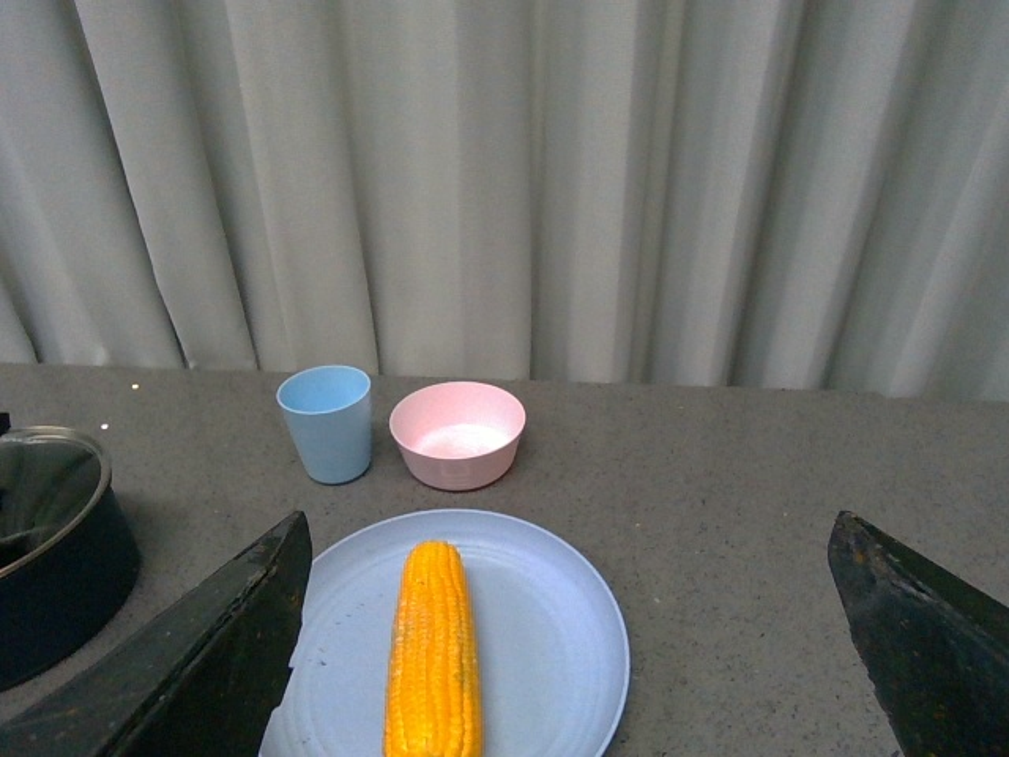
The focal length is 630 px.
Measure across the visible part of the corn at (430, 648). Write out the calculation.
Physical size ≈ 4.7 cm
Edge pixels: (393, 648), (475, 648)
Size in pixels = 475 − 393 = 82 px
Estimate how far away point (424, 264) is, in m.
0.64
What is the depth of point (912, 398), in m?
0.67
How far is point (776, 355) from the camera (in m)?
0.69
